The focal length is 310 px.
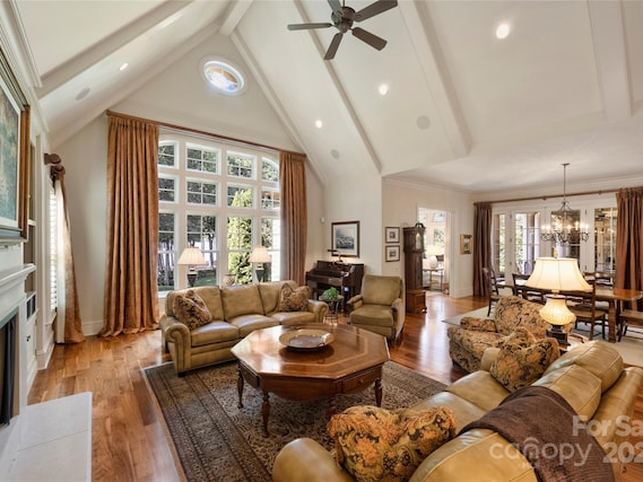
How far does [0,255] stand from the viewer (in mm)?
1890

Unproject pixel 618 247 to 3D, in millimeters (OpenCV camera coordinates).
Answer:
(5854, 132, 5909)

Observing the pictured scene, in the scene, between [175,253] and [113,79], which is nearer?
[113,79]

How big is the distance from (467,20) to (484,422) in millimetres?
4263

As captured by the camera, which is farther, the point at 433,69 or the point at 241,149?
the point at 241,149

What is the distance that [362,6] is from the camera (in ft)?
13.6

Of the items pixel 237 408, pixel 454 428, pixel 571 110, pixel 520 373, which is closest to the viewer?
pixel 454 428

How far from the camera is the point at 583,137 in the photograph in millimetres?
3915

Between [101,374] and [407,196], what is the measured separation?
19.2ft

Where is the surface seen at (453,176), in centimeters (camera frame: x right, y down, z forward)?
(269, -130, 615)

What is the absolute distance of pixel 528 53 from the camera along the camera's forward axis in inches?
137

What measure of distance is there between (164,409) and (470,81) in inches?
200

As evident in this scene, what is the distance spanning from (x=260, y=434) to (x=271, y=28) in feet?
18.5

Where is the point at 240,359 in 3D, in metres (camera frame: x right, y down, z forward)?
(-0.67, 0.98, 2.55)

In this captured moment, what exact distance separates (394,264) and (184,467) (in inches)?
200

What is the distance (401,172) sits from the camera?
5621mm

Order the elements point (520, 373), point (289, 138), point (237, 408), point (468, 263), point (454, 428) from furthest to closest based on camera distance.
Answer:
1. point (468, 263)
2. point (289, 138)
3. point (237, 408)
4. point (520, 373)
5. point (454, 428)

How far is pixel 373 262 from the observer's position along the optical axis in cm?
613

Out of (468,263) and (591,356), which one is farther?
(468,263)

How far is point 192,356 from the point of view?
3.33m

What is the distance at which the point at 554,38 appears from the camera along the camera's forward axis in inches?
129

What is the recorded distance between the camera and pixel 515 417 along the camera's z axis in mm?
959

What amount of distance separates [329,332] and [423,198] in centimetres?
485
